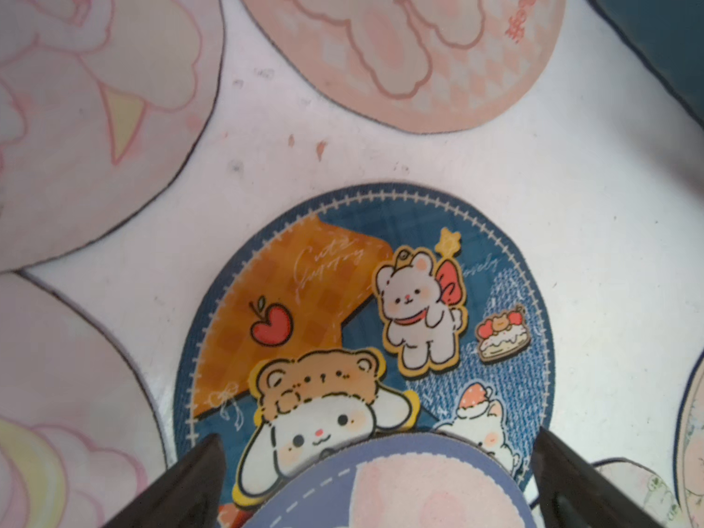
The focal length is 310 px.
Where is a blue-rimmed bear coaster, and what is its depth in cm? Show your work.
Location: (371, 324)
Edge pixels: (176, 387), (546, 316)
Size in the image = sqrt((546 - 176)**2 + (387 - 316)**2) = 377 px
Real size ~ 17.6 cm
Distance from the camera = focal length * real size / size in the image = 310 * 17.6 / 377 = 14.5 cm
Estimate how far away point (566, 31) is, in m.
0.173
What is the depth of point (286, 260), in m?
0.129
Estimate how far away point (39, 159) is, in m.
0.106
